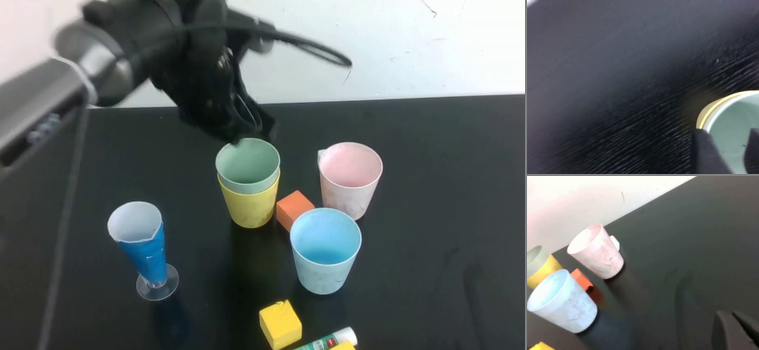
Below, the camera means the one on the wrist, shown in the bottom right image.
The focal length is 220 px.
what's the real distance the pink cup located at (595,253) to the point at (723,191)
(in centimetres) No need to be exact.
Approx. 24 cm.
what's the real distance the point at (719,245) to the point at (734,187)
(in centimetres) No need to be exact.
Approx. 13 cm.
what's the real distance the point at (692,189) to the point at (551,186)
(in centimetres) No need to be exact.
Approx. 34 cm.
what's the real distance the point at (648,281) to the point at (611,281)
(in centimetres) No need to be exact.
Approx. 8 cm.
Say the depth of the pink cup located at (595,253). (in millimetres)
Approx. 335 mm.
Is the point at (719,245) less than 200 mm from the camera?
Nope.
